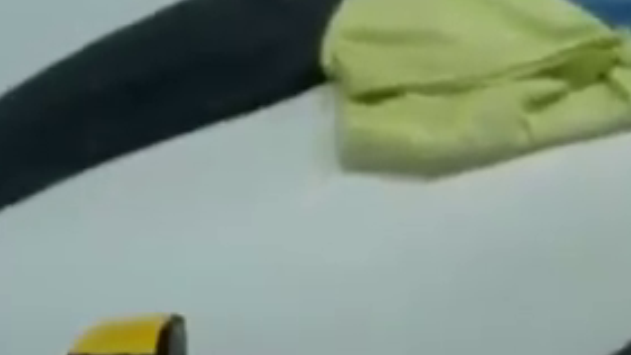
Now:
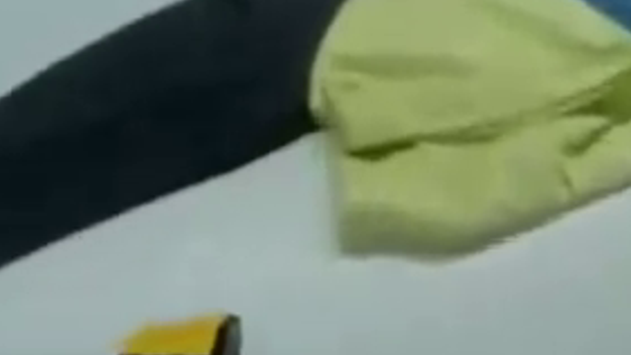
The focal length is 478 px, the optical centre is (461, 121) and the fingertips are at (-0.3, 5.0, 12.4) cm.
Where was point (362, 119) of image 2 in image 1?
[362, 74]
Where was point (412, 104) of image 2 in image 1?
[401, 64]
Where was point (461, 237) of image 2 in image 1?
[439, 161]
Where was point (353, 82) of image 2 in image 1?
[356, 48]
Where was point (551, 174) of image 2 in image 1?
[513, 122]
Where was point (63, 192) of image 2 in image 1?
[117, 126]
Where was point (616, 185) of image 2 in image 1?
[572, 136]
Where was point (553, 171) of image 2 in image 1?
[515, 120]
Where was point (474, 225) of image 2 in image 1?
[449, 154]
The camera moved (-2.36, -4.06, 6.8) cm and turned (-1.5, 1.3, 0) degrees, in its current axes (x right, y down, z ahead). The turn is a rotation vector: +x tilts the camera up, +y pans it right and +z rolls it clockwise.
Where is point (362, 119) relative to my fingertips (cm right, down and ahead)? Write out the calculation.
In image 1: (362, 74)
Lens distortion: small
Without the rotation = (362, 74) rotated by (1.5, -1.3, 0) degrees = (350, 61)
Disparity in y = 61 - 119 = -58 px
Pixels from centre = 61 - 121 = -60 px
Depth = (focal length * move down - pixels from centre * move ahead) / disparity = (478 * (-4.06) - (-60) * 6.8) / (-58) = (-1940.68 - (-408)) / (-58) = -1532.68 / (-58) = 26.4 cm
Right of the camera = (x - centre x) * depth / focal length = (362 - 461) * 26.4 / 478 = -5.5 cm
Down from the camera = (y - centre y) * depth / focal length = (119 - 121) * 26.4 / 478 = -0.1 cm
Offset = (right, down, depth) - fingertips = (-5.5, -0.1, 26.4) - (-0.3, 5.0, 12.4) = (-5.2, -5.1, 14.0) cm
Between the fingers? no
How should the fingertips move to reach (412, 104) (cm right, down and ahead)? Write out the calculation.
In image 1: (401, 64)
Lens distortion: small
Without the rotation = (401, 64) rotated by (1.5, -1.3, 0) degrees = (390, 51)
Disparity in y = 51 - 104 = -53 px
Pixels from centre = 51 - 121 = -70 px
Depth = (focal length * move down - pixels from centre * move ahead) / disparity = (478 * (-4.06) - (-70) * 6.8) / (-53) = (-1940.68 - (-476)) / (-53) = -1464.68 / (-53) = 27.6 cm
Right of the camera = (x - centre x) * depth / focal length = (412 - 461) * 27.6 / 478 = -2.8 cm
Down from the camera = (y - centre y) * depth / focal length = (104 - 121) * 27.6 / 478 = -1.0 cm
Offset = (right, down, depth) - fingertips = (-2.8, -1.0, 27.6) - (-0.3, 5.0, 12.4) = (-2.5, -6.0, 15.2) cm
Between the fingers? no
